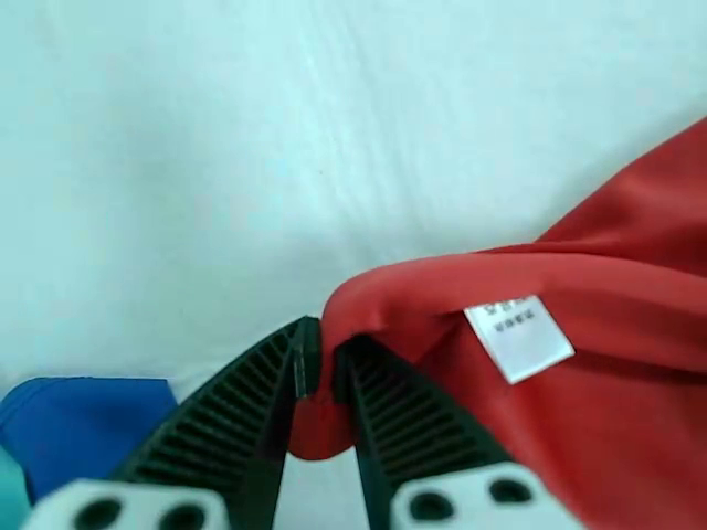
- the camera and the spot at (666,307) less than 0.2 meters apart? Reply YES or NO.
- YES
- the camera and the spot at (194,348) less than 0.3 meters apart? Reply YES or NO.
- YES
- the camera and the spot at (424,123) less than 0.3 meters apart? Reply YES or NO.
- YES
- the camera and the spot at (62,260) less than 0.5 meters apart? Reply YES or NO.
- YES
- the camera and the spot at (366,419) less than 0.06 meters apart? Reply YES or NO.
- NO
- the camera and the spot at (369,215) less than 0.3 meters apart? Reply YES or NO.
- YES
